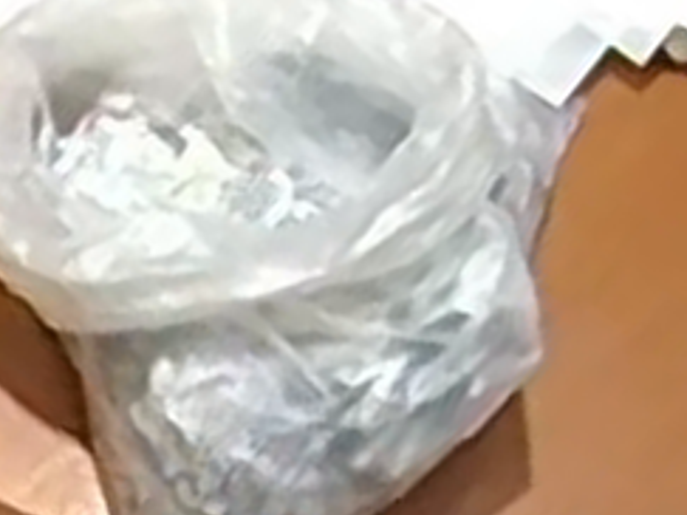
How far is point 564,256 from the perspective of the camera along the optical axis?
0.743m

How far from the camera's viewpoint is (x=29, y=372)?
28.33 inches

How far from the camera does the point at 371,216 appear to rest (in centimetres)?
65.2

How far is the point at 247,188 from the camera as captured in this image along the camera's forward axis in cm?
71.8

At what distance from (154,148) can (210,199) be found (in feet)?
0.109

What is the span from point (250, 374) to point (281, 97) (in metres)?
0.101

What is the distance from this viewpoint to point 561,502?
2.320 feet

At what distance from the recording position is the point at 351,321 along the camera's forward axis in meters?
0.674

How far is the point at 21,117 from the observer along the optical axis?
0.710 metres

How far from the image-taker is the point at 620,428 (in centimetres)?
71.6

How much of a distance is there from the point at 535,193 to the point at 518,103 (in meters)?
0.040

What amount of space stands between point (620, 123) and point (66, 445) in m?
0.220

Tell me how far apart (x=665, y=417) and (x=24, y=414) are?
207 mm

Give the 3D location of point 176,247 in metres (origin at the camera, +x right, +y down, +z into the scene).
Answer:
(-0.049, -0.003, 0.650)

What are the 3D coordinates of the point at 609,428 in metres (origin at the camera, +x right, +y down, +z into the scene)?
(0.084, 0.054, 0.716)

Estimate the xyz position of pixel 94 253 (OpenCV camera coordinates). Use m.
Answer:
(-0.074, -0.001, 0.651)

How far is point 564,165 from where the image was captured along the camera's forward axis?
75.6 centimetres
